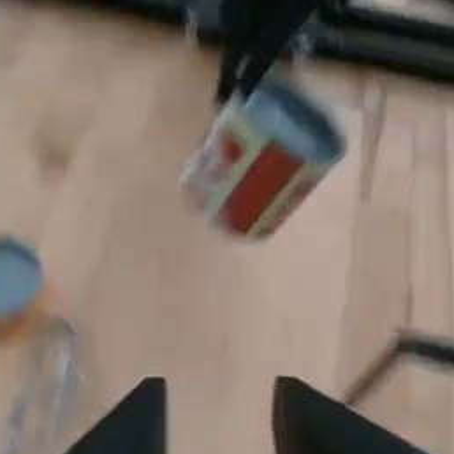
What's the actual width across the can at (268, 153)? Answer in m. Return JSON.
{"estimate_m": 0.055}
What's the span of the can at (268, 153) along its longest direction? Answer in m. Return JSON.
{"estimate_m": 0.078}
